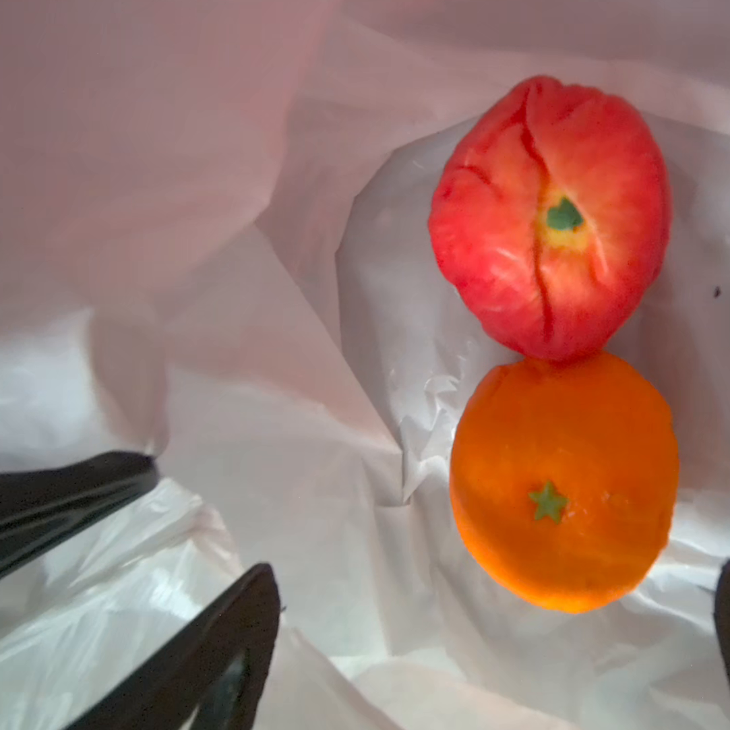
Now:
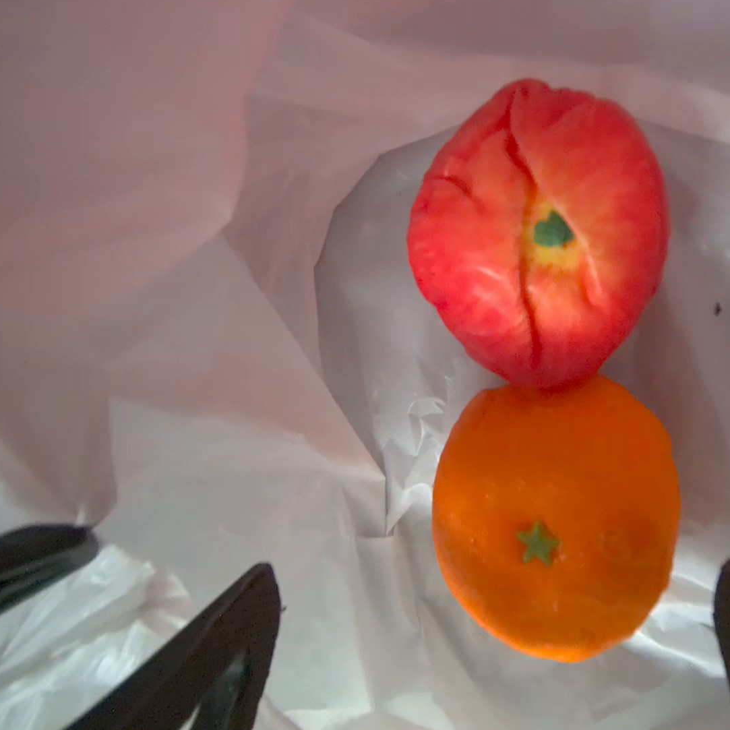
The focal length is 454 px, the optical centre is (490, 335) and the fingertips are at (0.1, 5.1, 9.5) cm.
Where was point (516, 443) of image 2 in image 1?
[528, 411]
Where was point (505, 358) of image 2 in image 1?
[519, 332]
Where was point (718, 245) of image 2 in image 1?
[718, 231]
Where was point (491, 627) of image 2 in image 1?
[504, 579]
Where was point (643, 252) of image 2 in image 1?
[646, 235]
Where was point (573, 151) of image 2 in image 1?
[583, 143]
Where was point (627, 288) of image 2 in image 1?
[631, 268]
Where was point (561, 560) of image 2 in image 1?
[568, 517]
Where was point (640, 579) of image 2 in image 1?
[641, 535]
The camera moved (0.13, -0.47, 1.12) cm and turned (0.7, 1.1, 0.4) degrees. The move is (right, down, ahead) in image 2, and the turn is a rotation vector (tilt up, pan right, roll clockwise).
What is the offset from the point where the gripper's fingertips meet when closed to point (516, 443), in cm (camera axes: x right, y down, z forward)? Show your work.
Same point in image 1: (528, 411)
Lens distortion: small
With the camera's turn undone = (528, 411) rotated by (-0.7, -1.1, -0.4) degrees = (520, 416)
Shift in y = 416 - 443 = -27 px
Pixels from centre = 416 - 335 = 81 px
Depth = (focal length * move down - pixels from centre * move ahead) / shift = (454 * (-0.47) - 81 * 1.12) / (-27) = (-213.38 - 90.72) / (-27) = -304.1 / (-27) = 11.3 cm
Right of the camera ≈ 0.6 cm
Down from the camera ≈ 2.5 cm
From the fingertips = (right, down, depth) - fingertips = (0.6, 2.5, 11.3) - (0.1, 5.1, 9.5) = (0.5, -2.6, 1.8) cm
Between the fingers? no
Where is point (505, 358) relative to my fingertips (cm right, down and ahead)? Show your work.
Same point in image 1: (519, 332)
Lens distortion: small, but non-square pixels can throw off triangulation
Estimated depth ≈ 11.6 cm
Right of the camera = (x - centre x) * depth / focal length = (505 - 490) * 11.6 / 454 = 0.4 cm
Down from the camera = (y - centre y) * depth / focal length = (358 - 335) * 11.6 / 454 = 0.6 cm
From the fingertips = (right, down, depth) - fingertips = (0.4, 0.6, 11.6) - (0.1, 5.1, 9.5) = (0.3, -4.5, 2.1) cm
Between the fingers? no
